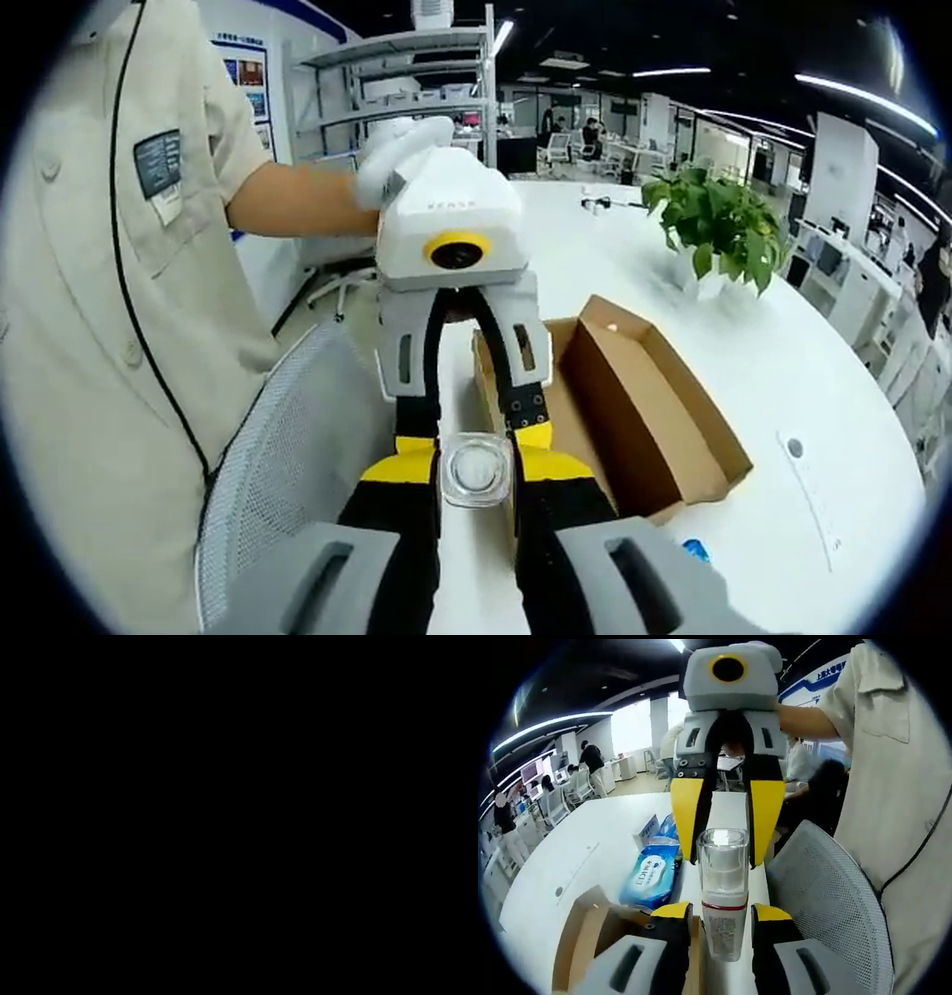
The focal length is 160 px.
1. What's the distance to pixel x=835, y=844 from the camera position? Round it. Tell me briefly.
22 cm from the camera.
2. What's the distance to pixel x=653, y=833 from the camera position? Round it. Tell me briefly.
46 cm from the camera.
3. What's the distance to pixel x=717, y=880 from the camera position? Round it. Tell me briefly.
8 cm from the camera.
4. What's the distance to pixel x=634, y=736 from the camera position? Round it. Tell me briefly.
339 cm from the camera.
5. What's the distance to pixel x=830, y=922 from the camera position? Round it. Tell me briefly.
18 cm from the camera.
6. What's the distance to pixel x=588, y=835 from the camera position? Round it. Tell me briefly.
48 cm from the camera.
7. What's the camera depth reading for pixel x=822, y=938? Round it. Tell me briefly.
About 18 cm from the camera.
8. Distance between pixel x=717, y=880 and pixel x=653, y=833 please
Round it. Tell me briefly.
Approximately 44 cm.
